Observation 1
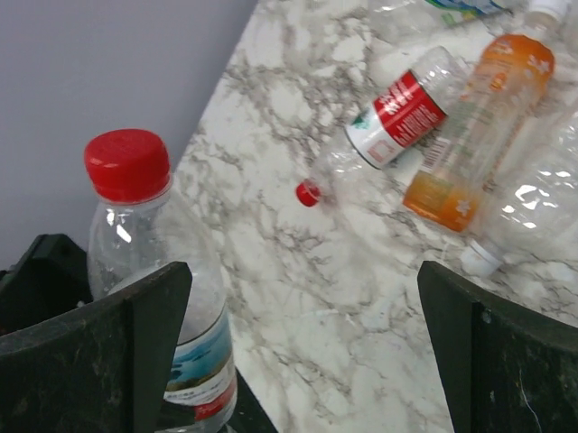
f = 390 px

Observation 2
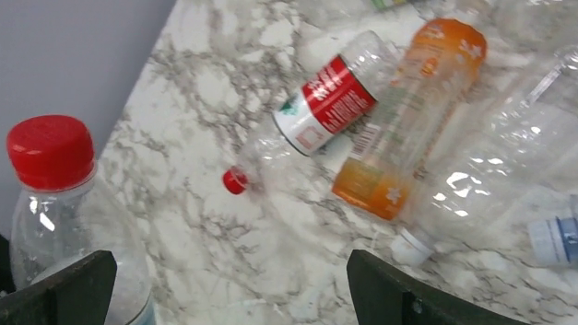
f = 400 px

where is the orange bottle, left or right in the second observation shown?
Right

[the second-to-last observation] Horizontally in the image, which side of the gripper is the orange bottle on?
Right

